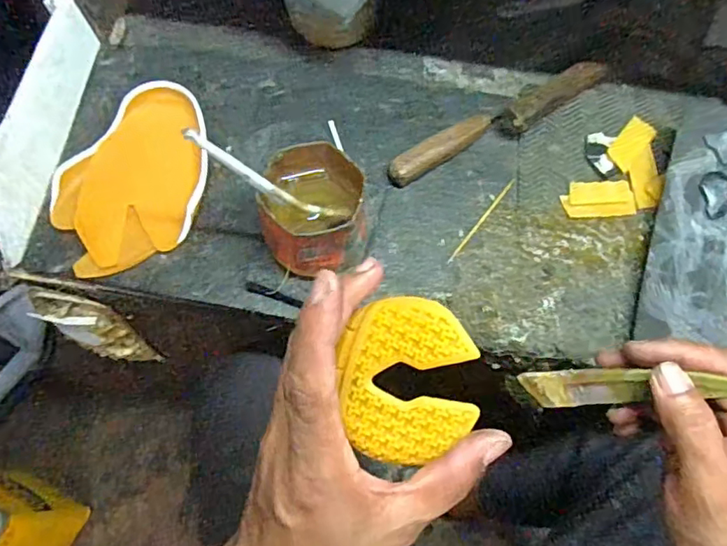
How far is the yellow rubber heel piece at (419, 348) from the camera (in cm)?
26.9
